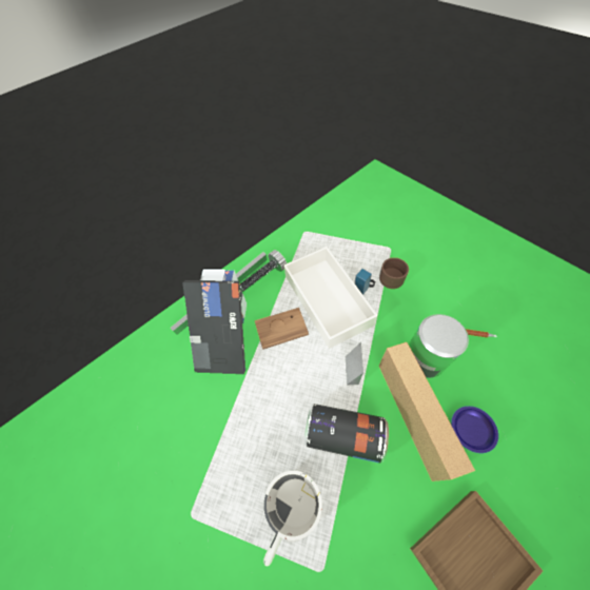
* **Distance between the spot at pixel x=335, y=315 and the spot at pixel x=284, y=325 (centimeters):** 10.4 centimetres
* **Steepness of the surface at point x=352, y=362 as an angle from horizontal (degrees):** 73°
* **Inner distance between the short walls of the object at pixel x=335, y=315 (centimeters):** 18.5 centimetres
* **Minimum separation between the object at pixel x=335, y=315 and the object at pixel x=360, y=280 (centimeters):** 0.8 centimetres
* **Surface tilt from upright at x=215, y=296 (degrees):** 39°
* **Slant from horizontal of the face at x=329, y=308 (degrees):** 0°
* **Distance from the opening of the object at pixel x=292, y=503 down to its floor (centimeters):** 6.3 centimetres
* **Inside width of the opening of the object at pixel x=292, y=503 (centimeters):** 7.1 centimetres
